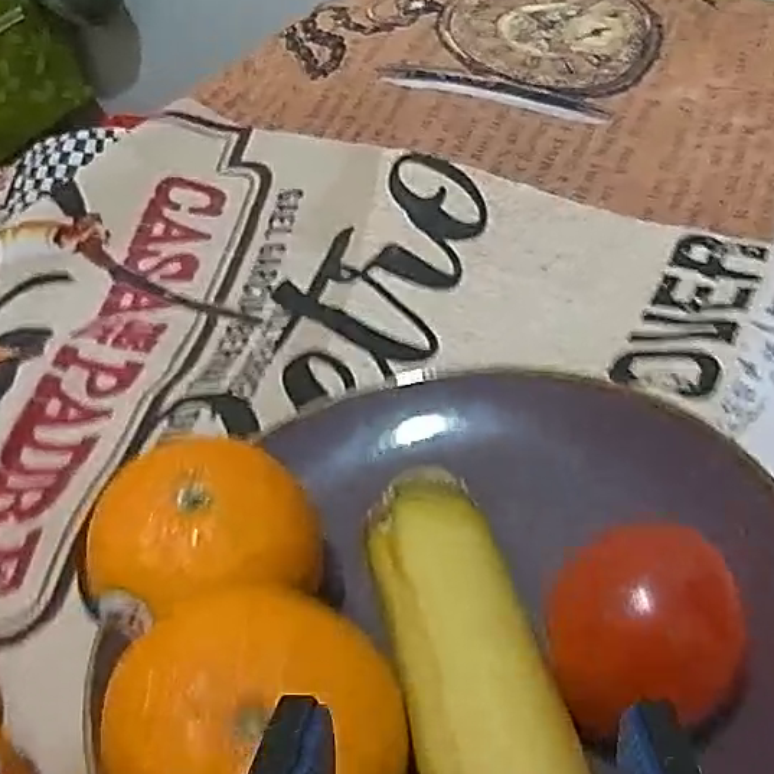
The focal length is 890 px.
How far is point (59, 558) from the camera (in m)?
0.268
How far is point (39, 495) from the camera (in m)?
0.290
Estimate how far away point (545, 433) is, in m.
0.270
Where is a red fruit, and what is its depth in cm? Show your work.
Pixel: (642, 619)
Endpoints: (546, 643), (743, 613)
Size in pixels = √((743 - 546)² + (643 - 613)²) = 199 px
Physical size ≈ 4.4 cm
Depth = focal length × physical size / size in pixels = 890 × 4.4 / 199 = 19.7 cm
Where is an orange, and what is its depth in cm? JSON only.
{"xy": [202, 513], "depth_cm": 21.2}
